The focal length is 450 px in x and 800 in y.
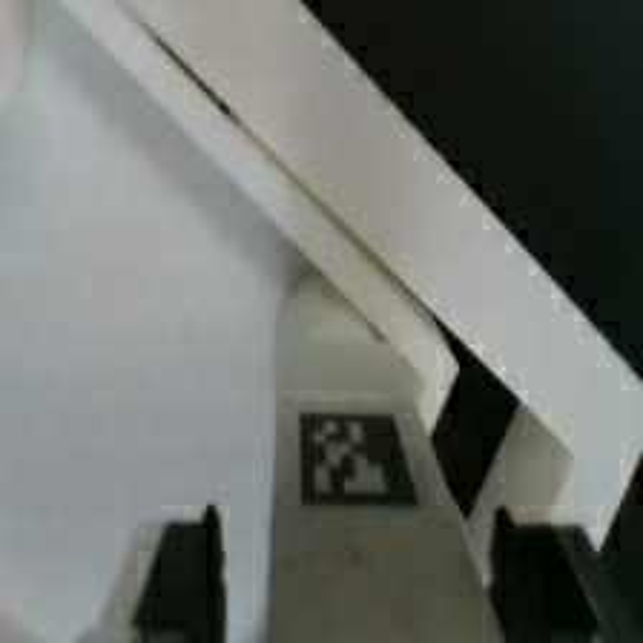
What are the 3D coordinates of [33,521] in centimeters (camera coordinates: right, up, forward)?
(-10.0, -3.9, 15.4)

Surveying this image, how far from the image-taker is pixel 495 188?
149 mm

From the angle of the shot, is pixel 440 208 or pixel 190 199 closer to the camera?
pixel 440 208

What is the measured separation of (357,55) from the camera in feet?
0.452

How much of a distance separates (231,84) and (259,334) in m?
0.053

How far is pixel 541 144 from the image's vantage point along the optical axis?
0.148 meters

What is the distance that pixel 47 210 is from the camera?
0.137 metres

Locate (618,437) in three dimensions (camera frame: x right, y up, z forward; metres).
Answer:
(0.089, -0.021, 0.139)

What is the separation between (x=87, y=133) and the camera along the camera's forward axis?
134 mm

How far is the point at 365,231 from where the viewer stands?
4.70 inches

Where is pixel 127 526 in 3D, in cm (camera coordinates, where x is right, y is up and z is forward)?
(-6.9, -4.1, 15.8)

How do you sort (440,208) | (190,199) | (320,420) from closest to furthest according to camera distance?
(320,420)
(440,208)
(190,199)

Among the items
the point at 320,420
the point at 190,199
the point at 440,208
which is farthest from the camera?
the point at 190,199

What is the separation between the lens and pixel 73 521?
0.511 feet

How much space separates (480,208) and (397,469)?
0.206ft

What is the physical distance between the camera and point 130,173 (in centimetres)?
13.7

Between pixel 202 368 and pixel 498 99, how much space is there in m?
0.107

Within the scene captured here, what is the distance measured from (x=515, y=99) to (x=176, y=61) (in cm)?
10.3

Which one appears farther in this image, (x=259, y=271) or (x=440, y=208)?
(x=259, y=271)

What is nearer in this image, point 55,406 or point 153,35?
point 153,35

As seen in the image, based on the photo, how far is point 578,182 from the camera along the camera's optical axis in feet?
0.498

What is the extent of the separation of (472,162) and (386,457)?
0.089 metres
